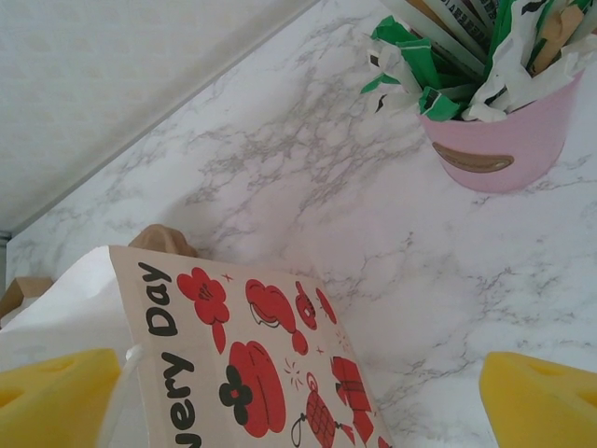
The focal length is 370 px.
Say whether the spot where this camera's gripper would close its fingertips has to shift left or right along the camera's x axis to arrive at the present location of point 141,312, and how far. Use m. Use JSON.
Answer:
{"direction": "left", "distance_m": 0.077}

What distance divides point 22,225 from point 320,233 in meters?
0.75

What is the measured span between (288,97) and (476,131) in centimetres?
31.3

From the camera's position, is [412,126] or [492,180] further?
[412,126]

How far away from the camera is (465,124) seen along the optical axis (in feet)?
0.71

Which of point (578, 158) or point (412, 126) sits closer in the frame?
point (578, 158)

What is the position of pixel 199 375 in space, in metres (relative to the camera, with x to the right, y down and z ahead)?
(-0.051, 0.077, 0.189)

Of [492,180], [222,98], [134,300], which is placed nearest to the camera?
[134,300]

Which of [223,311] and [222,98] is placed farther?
[222,98]

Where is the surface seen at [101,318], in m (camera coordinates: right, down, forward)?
(-0.136, 0.063, 0.251)

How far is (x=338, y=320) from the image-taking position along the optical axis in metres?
0.39

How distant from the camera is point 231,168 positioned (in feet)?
1.69

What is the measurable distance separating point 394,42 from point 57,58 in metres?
0.50

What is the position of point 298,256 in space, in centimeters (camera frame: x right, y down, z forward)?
(0.1, 3.4, 43.4)

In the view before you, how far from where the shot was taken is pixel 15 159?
0.64 m

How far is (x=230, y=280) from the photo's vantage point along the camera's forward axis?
0.848ft

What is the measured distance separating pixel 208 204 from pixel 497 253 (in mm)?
369

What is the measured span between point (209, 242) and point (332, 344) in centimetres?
24.6

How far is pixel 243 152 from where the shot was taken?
0.51 meters

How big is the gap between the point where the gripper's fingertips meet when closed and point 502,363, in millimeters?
48

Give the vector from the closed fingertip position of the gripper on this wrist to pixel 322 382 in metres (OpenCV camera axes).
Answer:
(0.018, 0.087, 0.197)

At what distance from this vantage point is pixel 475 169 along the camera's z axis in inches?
11.13

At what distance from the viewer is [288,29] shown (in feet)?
1.67

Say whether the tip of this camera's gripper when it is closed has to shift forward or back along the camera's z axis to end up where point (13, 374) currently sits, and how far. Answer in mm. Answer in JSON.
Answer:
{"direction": "back", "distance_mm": 17}

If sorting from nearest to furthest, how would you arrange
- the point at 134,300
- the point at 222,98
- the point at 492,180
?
the point at 134,300
the point at 492,180
the point at 222,98

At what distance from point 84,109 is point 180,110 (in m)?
0.15

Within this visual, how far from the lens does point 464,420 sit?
319mm
